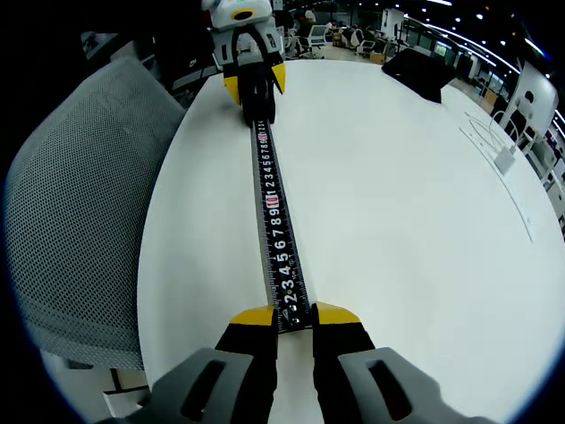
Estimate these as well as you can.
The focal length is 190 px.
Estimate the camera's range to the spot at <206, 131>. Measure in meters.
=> 0.260 meters
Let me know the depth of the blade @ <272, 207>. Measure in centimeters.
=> 15.2 centimeters
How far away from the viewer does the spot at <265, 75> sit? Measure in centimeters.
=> 20.6 centimeters
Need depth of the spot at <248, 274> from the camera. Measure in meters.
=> 0.142 meters
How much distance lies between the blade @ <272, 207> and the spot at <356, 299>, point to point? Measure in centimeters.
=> 9.8 centimeters
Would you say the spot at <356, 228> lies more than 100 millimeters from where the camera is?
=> Yes
